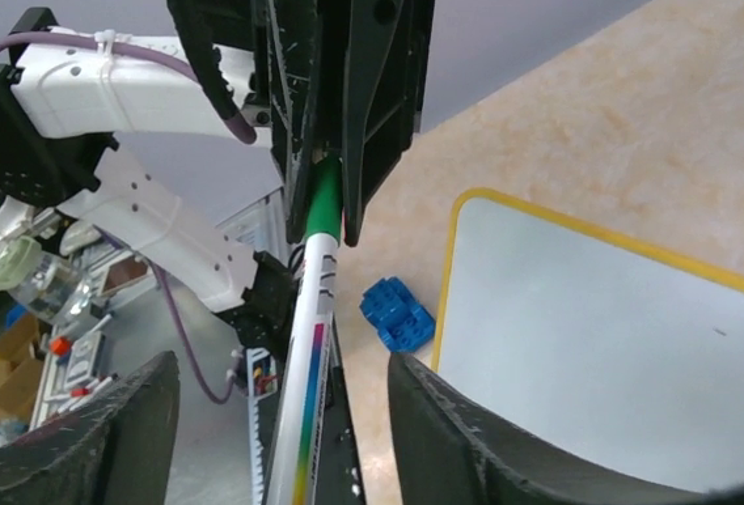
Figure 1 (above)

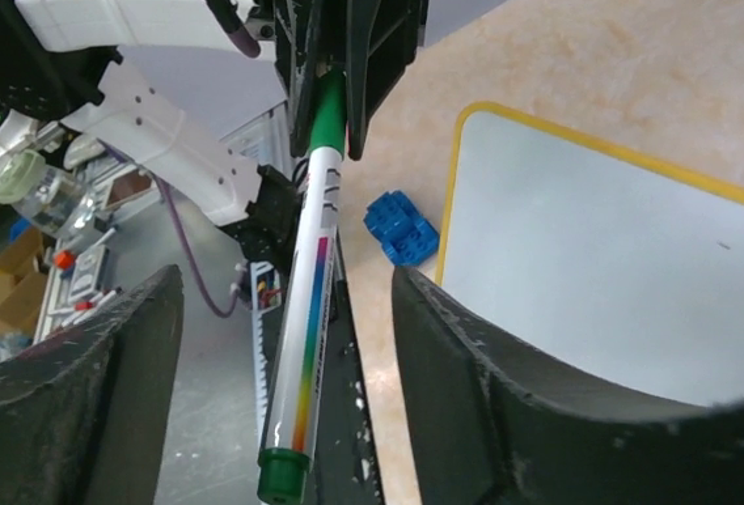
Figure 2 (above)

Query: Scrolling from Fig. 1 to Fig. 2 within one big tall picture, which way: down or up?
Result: Down
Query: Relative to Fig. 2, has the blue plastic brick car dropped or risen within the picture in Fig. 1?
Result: Dropped
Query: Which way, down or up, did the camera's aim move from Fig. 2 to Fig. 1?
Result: Up
